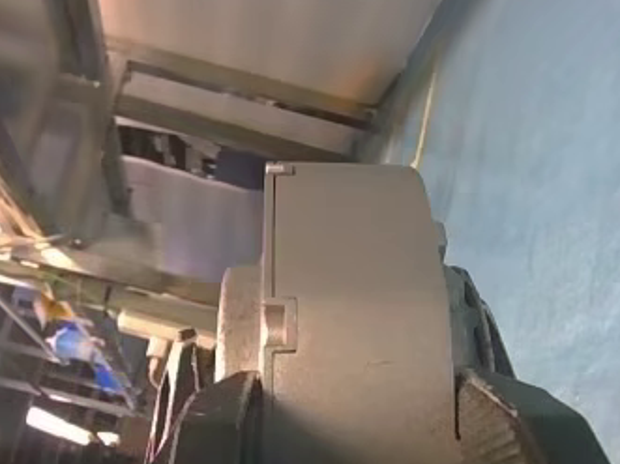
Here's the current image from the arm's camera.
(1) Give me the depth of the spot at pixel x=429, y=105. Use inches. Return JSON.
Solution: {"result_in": 29.7}
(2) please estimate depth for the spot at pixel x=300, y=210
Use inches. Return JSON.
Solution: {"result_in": 4.4}
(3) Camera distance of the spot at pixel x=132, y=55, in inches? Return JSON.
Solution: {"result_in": 38.6}
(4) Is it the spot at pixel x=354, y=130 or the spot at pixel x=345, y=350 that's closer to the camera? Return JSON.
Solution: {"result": "spot at pixel x=345, y=350"}
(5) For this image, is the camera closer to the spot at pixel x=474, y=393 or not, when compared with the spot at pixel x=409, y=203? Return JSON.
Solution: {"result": true}
